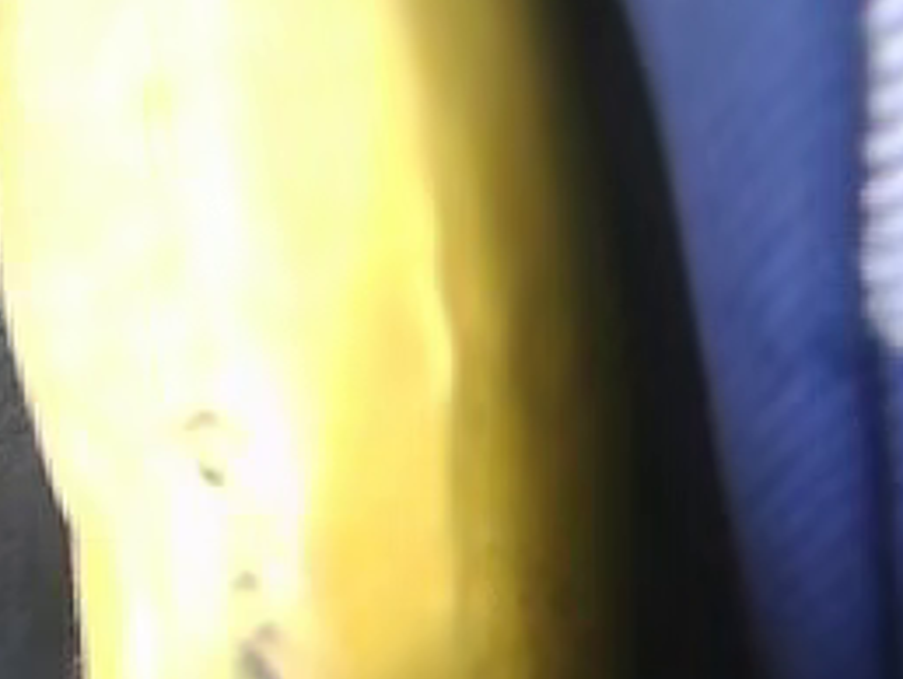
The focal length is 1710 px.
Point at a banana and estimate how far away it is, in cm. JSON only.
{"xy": [292, 194], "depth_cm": 8.7}
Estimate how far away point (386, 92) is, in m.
0.086
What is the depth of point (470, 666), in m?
0.091
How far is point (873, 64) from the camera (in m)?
0.073
